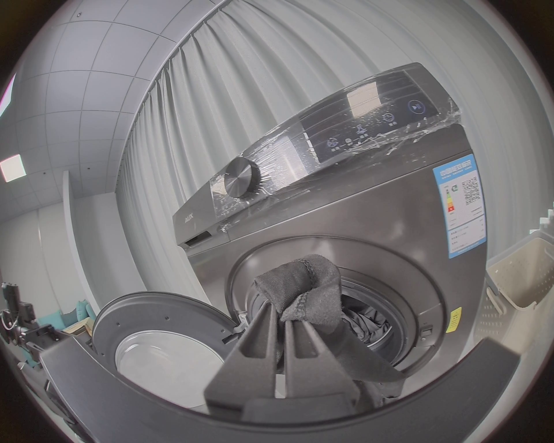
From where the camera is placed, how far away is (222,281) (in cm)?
31.9

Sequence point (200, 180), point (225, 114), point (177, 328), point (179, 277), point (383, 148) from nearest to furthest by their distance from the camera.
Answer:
point (383, 148) → point (177, 328) → point (225, 114) → point (200, 180) → point (179, 277)

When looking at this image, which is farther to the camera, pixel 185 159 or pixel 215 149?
pixel 185 159

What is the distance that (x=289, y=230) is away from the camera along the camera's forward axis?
20.6 cm

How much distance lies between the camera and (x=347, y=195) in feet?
0.53

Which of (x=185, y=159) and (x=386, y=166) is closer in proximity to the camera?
(x=386, y=166)

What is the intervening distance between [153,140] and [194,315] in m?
1.87

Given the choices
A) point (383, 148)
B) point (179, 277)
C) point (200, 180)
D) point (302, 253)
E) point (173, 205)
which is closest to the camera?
point (383, 148)

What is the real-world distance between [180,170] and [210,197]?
42.13 inches

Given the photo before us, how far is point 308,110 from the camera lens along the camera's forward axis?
162mm

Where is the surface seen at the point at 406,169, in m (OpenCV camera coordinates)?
(0.137, -0.056, 0.124)

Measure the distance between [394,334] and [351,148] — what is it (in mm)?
291

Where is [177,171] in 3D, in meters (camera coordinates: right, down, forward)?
(-0.823, -0.405, 1.052)

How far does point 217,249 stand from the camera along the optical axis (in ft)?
0.95

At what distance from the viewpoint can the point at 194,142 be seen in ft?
3.12

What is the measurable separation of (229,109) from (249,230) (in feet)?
3.18

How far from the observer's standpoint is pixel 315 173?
0.17 metres

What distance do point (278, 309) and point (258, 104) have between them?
984 millimetres

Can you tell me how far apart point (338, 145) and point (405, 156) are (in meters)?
0.07

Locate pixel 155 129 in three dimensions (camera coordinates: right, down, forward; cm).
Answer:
(-133.4, -100.6, 119.0)

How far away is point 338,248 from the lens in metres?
0.19

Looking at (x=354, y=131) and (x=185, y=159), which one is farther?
(x=185, y=159)

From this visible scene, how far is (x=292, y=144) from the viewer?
17.6cm
